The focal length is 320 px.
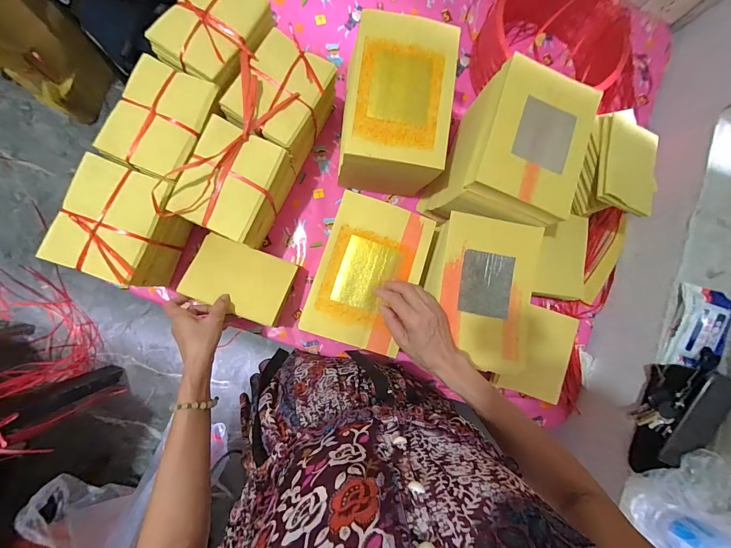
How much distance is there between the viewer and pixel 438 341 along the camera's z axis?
432 millimetres

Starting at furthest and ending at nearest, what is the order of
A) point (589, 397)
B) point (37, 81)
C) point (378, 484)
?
point (37, 81) > point (589, 397) > point (378, 484)

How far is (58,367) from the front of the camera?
1.18m

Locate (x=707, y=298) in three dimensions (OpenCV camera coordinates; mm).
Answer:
(584, 41, 542)

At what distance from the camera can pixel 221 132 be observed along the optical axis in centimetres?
47.7

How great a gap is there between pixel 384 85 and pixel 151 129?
357 mm

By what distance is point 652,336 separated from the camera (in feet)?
1.89

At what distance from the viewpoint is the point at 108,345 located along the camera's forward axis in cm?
122.0

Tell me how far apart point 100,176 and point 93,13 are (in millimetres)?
797

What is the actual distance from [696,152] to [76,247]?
3.734ft

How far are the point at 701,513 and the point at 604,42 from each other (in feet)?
2.81

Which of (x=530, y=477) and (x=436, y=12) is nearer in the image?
(x=530, y=477)

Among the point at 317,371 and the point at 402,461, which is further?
the point at 317,371

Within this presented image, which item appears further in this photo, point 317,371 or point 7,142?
point 7,142

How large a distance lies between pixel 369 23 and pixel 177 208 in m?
0.41

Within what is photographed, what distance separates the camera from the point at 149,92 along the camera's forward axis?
1.552 ft

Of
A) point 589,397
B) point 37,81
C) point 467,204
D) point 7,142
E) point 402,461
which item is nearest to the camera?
point 402,461

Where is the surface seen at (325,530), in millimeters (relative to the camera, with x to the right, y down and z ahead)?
(-26, 164, 203)

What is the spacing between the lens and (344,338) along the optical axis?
0.50 m

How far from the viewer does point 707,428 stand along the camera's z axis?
1.667ft

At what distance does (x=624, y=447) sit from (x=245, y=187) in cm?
77.3

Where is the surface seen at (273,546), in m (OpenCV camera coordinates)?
(-0.060, 0.177, 0.206)

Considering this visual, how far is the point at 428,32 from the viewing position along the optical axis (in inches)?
19.94
